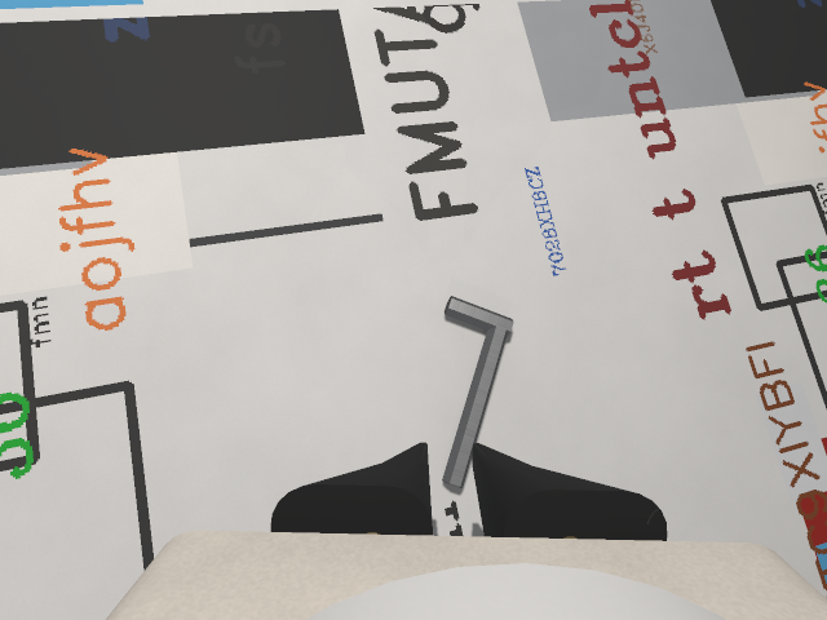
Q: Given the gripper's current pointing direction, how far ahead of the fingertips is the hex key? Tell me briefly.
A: 6 cm ahead.
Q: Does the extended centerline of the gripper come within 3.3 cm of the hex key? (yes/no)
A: Yes
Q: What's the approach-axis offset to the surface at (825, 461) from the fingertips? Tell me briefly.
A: About 8 cm along the axis.
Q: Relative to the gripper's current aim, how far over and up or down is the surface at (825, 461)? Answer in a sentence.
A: I'd say 18 cm right and 4 cm down.
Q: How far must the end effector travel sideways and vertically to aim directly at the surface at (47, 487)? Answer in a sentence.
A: The move is 14 cm left and 2 cm down.
